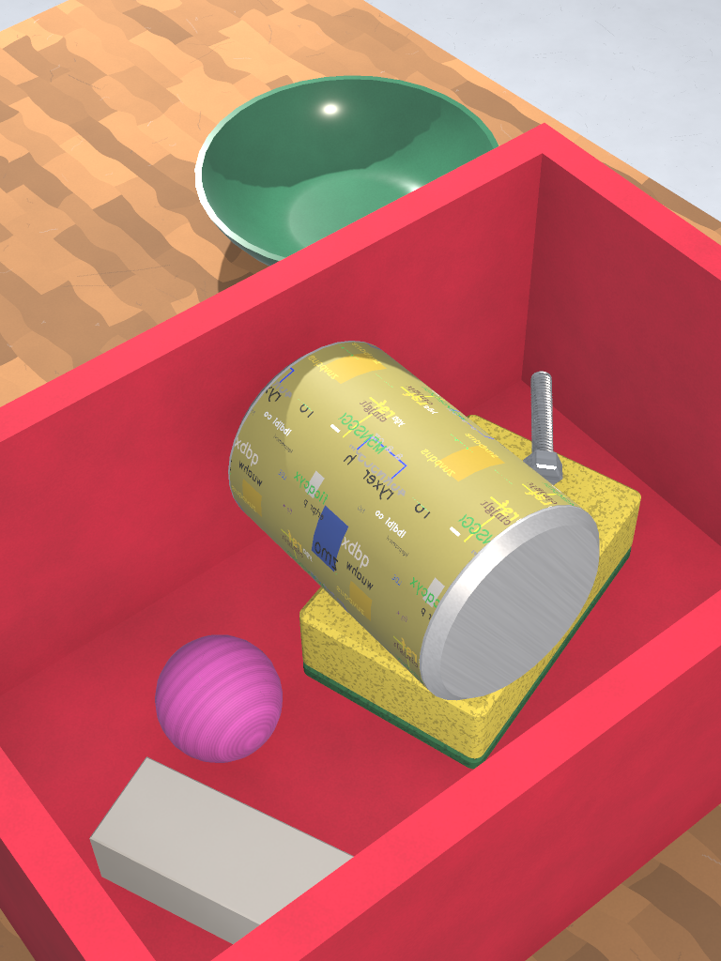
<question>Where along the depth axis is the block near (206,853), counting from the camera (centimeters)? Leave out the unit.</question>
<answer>47.4</answer>
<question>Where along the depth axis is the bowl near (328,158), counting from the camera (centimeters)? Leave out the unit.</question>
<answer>73.3</answer>
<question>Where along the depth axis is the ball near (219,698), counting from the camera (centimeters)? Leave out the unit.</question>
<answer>49.7</answer>
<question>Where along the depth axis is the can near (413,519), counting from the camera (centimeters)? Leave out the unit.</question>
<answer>46.1</answer>
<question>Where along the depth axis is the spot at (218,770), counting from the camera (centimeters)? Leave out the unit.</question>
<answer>52.4</answer>
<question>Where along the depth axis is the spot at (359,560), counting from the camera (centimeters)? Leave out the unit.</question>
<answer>47.2</answer>
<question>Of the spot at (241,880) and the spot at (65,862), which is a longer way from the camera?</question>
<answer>spot at (241,880)</answer>
